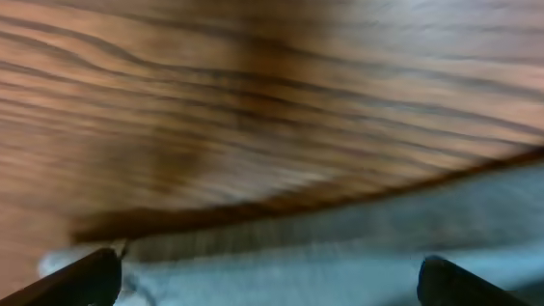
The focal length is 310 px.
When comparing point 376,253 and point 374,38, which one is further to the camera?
point 376,253

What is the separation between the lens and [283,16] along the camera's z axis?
93 mm

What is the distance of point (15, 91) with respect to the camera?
0.112 m

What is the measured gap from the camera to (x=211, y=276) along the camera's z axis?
0.125 meters

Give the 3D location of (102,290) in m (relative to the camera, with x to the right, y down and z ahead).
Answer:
(-0.047, 0.038, 0.086)

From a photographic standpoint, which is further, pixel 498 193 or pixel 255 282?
pixel 255 282

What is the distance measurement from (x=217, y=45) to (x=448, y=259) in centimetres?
10.8

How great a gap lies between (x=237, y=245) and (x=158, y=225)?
0.107 ft

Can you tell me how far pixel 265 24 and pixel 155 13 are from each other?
0.114 ft

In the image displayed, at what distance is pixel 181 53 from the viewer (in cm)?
10.1

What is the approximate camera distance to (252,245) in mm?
119

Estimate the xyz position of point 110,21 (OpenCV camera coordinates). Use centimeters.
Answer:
(-5.2, -4.2, 10.0)

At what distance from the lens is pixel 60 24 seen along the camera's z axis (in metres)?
0.102

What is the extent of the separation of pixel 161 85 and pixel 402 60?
3.03 inches

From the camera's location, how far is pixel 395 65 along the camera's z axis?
0.094m

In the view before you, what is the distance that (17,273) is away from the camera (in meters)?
0.143

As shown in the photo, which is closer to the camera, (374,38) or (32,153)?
(374,38)

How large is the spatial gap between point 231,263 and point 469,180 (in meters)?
0.090

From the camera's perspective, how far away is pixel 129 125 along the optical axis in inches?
4.37

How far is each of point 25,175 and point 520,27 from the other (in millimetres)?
177

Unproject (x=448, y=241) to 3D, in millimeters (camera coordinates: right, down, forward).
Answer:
(62, 31, 109)
